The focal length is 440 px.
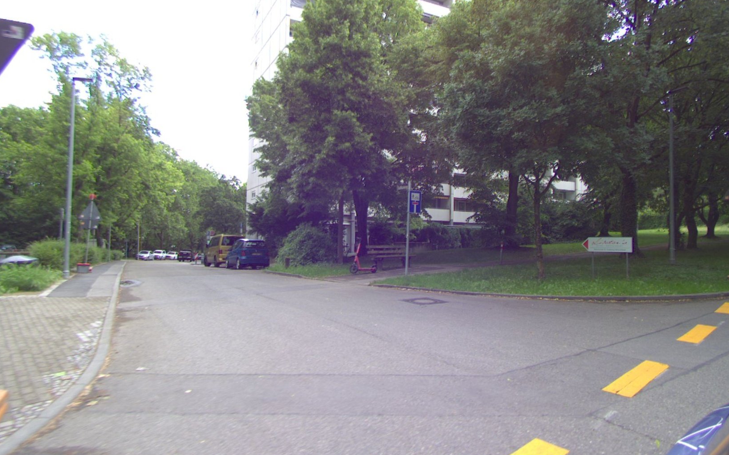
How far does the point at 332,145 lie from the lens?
53.5ft

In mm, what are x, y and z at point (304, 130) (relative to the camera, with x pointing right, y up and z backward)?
(-2347, 3653, -17077)

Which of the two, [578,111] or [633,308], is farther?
[578,111]

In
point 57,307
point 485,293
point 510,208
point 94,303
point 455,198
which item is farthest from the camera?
point 455,198

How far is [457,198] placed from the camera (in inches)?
2023

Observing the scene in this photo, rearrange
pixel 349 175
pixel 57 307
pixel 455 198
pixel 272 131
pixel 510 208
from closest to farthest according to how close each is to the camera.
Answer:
pixel 57 307, pixel 349 175, pixel 272 131, pixel 510 208, pixel 455 198

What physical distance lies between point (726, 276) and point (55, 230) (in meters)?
63.0

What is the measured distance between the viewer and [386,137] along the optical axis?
22341 mm

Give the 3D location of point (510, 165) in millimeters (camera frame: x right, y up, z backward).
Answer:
(4696, 1918, -14635)

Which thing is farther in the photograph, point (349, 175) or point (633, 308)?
point (349, 175)

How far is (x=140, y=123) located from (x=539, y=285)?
138ft

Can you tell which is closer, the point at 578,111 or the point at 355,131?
the point at 578,111

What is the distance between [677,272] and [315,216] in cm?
2015

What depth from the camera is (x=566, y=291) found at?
10386 mm

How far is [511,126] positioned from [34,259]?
14711 millimetres

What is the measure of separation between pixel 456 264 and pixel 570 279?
6.76 metres

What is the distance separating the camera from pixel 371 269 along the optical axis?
51.7ft

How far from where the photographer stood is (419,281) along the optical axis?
12.4 m

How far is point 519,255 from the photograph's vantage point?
23906mm

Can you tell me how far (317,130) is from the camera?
57.9 feet

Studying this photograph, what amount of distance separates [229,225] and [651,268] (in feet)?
189

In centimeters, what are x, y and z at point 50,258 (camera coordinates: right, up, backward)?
(-985, -94, -1332)

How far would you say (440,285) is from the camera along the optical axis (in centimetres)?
1160
